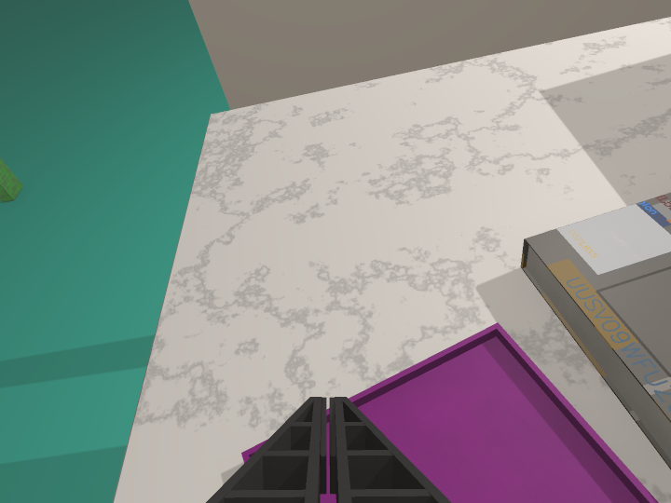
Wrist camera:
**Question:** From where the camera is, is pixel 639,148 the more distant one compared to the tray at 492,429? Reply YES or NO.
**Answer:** YES

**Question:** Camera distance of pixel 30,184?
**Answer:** 171.1 cm

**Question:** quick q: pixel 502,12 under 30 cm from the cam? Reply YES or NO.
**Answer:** NO

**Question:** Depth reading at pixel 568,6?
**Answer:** 55.6 cm

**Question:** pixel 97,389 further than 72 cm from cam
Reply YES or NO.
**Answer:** YES

